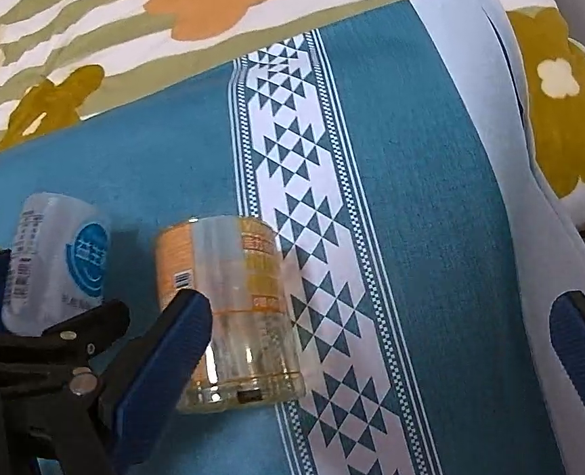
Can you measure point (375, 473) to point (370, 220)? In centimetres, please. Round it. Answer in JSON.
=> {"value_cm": 13}
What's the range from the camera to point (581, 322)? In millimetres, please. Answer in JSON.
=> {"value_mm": 83}
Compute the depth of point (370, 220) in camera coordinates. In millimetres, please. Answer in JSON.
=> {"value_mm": 219}
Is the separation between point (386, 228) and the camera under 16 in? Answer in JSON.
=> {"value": true}
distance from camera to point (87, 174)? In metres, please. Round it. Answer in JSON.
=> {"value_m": 0.28}
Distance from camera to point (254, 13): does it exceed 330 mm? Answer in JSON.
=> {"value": true}
